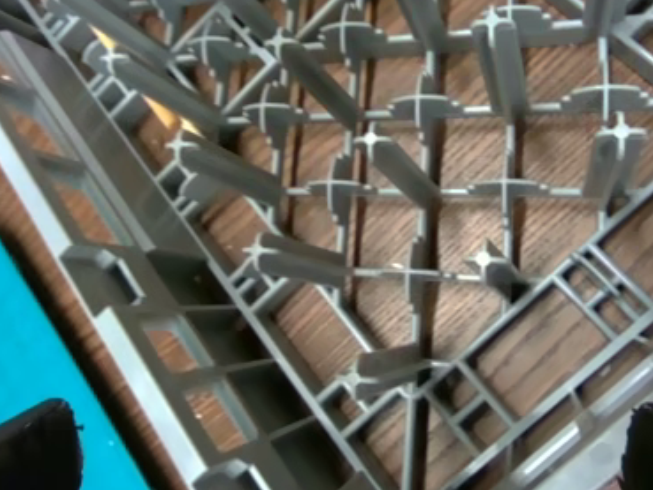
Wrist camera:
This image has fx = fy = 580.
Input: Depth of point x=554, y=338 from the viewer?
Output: approx. 23.7 centimeters
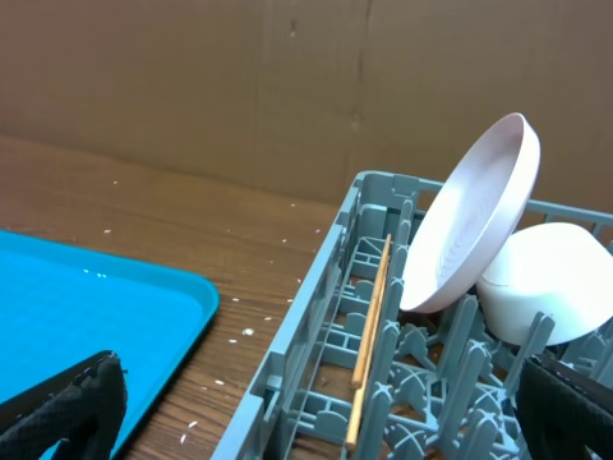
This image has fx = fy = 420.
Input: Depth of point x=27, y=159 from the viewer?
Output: approx. 71.4 centimeters
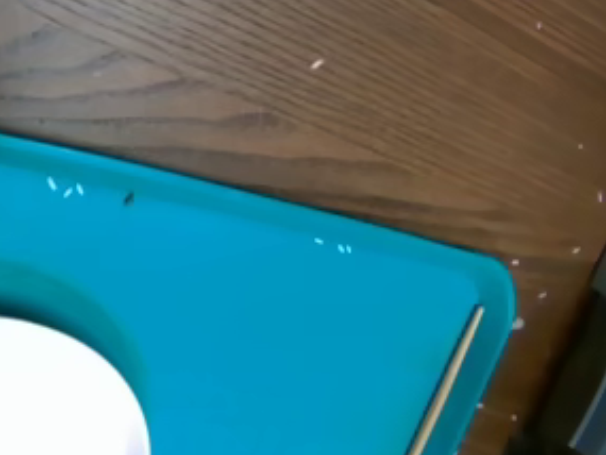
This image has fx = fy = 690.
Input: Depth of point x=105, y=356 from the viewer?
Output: approx. 32.2 centimeters
